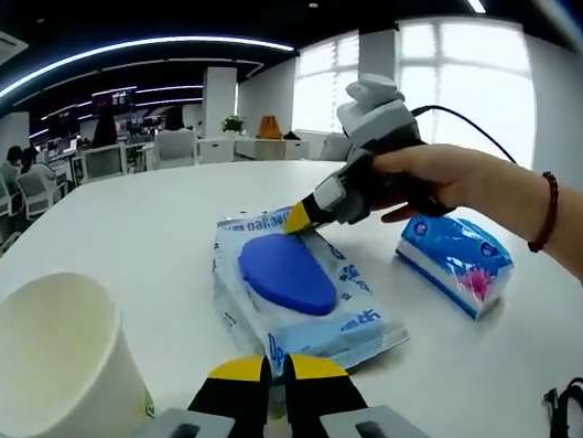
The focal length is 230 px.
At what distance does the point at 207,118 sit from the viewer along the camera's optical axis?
493.0 centimetres

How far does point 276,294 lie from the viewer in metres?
0.165

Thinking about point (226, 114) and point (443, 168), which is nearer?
point (443, 168)

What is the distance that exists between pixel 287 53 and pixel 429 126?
3.590 m

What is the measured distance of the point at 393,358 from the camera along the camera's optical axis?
0.130 meters

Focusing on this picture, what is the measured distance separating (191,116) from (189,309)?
19.686 ft

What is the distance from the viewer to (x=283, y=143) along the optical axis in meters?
3.243

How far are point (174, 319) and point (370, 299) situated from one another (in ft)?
0.512

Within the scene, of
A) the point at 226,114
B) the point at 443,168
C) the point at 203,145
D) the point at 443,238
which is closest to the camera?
the point at 443,168

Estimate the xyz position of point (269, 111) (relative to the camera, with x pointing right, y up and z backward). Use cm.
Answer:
(-50.2, 258.2, -516.9)

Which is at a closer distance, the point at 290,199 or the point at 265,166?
the point at 290,199

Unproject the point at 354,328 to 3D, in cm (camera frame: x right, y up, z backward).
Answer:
(4.2, -7.1, -13.8)

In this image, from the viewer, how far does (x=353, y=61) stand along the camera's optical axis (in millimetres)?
2952

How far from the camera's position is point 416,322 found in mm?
164

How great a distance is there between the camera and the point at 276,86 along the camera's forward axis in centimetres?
478.5

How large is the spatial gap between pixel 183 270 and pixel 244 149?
3220mm

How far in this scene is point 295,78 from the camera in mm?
4164
